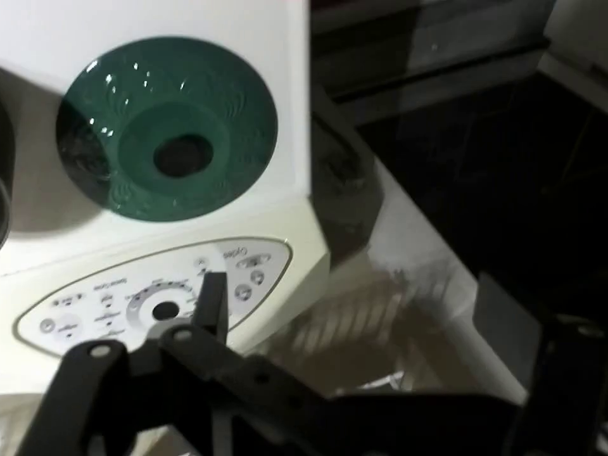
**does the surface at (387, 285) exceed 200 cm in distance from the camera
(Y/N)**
N

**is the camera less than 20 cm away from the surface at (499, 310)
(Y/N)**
Y

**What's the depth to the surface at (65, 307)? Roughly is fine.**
57 cm

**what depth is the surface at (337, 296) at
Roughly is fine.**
96 cm

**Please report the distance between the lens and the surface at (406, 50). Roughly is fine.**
143 cm

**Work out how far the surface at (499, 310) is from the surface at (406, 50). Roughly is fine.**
142 cm

